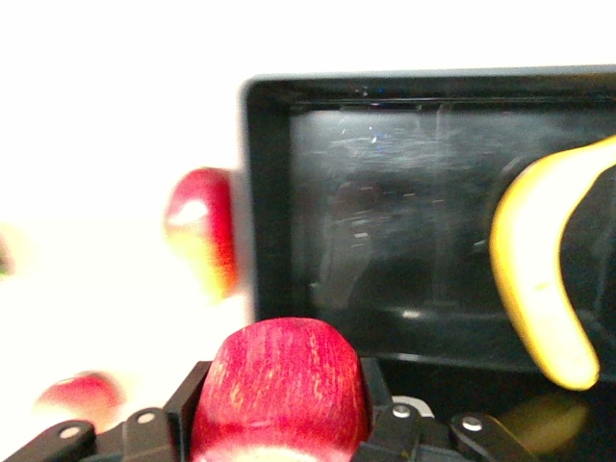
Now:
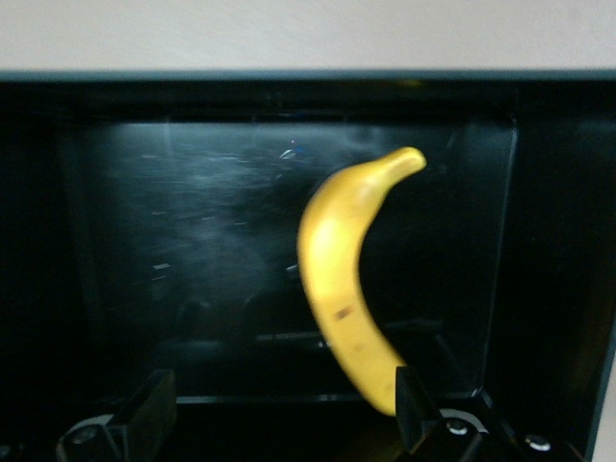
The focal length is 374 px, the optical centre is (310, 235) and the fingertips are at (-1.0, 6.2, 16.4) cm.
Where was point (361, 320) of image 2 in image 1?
[556, 295]
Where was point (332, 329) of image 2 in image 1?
[526, 300]
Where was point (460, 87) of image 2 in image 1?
out of view
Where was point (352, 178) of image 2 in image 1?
[566, 162]
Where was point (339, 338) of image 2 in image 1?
[532, 309]
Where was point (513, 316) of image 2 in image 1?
out of view
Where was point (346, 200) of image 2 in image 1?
[559, 182]
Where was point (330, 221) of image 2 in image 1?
[541, 201]
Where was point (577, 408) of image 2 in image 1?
out of view
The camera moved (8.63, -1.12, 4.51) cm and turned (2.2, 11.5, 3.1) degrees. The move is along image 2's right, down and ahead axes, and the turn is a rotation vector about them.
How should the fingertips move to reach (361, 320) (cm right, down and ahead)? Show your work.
Match in image 1: (556, 295)
Lens distortion: small
With the camera's turn undone = (556, 295) rotated by (-2.2, -11.5, -3.1) degrees = (464, 293)
Shift in x = 464 - 361 = 103 px
Pixels from centre = 464 - 310 = 154 px
Depth = (focal length × move right - pixels from centre × move ahead) / shift = (374 × 8.63 - 154 × 4.51) / 103 = (3227.62 - 694.54) / 103 = 2533.08 / 103 = 24.6 cm
Right of the camera = (x - centre x) × depth / focal length = (361 - 310) × 24.6 / 374 = 3.4 cm
Down from the camera = (y - centre y) × depth / focal length = (320 - 235) × 24.6 / 374 = 5.6 cm
From the fingertips = (right, down, depth) - fingertips = (3.4, 5.6, 24.6) - (-1.0, 6.2, 16.4) = (4.4, -0.6, 8.2) cm
If I closed now, would that point be between the fingertips? no
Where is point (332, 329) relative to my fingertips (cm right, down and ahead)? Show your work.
Match in image 1: (526, 300)
Lens distortion: small
With the camera's turn undone = (526, 300) rotated by (-2.2, -11.5, -3.1) degrees = (439, 300)
Shift in x = 439 - 332 = 107 px
Pixels from centre = 439 - 310 = 129 px
Depth = (focal length × move right - pixels from centre × move ahead) / shift = (374 × 8.63 - 129 × 4.51) / 107 = (3227.62 - 581.79) / 107 = 2645.83 / 107 = 24.7 cm
Right of the camera = (x - centre x) × depth / focal length = (332 - 310) × 24.7 / 374 = 1.5 cm
Down from the camera = (y - centre y) × depth / focal length = (329 - 235) × 24.7 / 374 = 6.2 cm
From the fingertips = (right, down, depth) - fingertips = (1.5, 6.2, 24.7) - (-1.0, 6.2, 16.4) = (2.5, 0.0, 8.3) cm
If I closed now, would that point be between the fingertips? no
